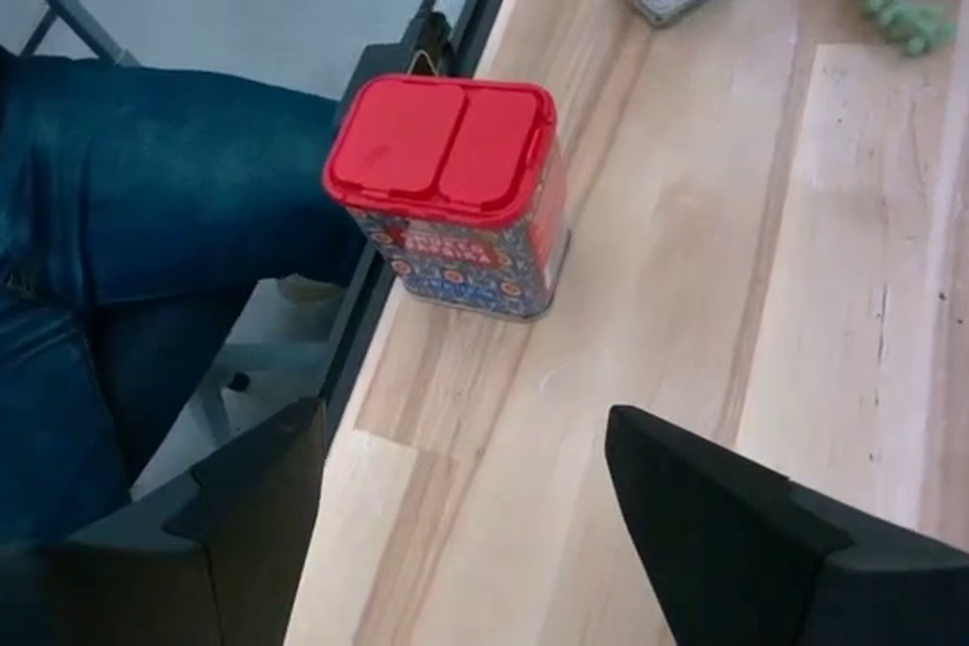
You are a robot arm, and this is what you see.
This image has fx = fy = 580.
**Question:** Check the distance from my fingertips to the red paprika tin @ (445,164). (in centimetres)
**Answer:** 8.9 centimetres

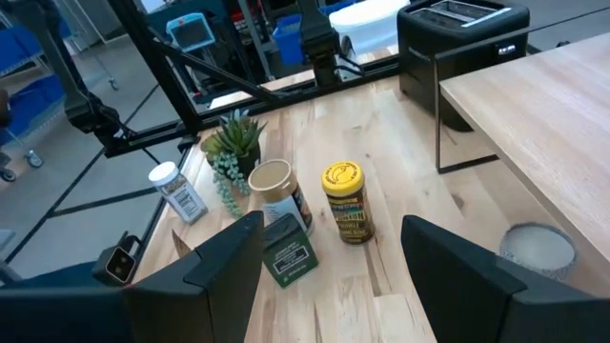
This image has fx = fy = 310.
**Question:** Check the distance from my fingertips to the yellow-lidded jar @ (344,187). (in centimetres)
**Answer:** 23.4 centimetres

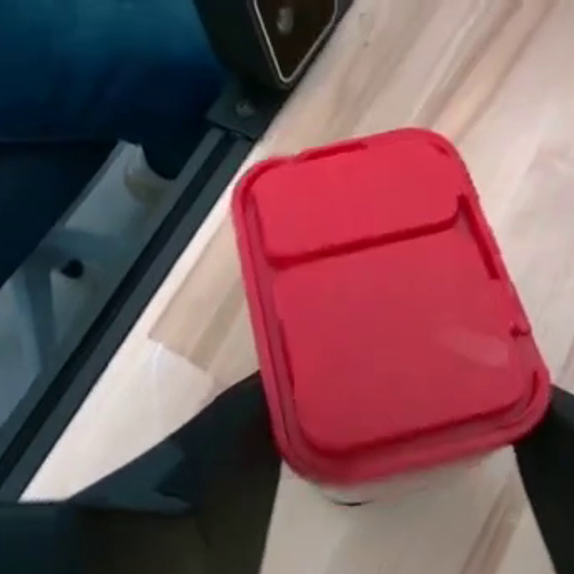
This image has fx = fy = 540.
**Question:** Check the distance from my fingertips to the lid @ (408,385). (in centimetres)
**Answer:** 2.7 centimetres

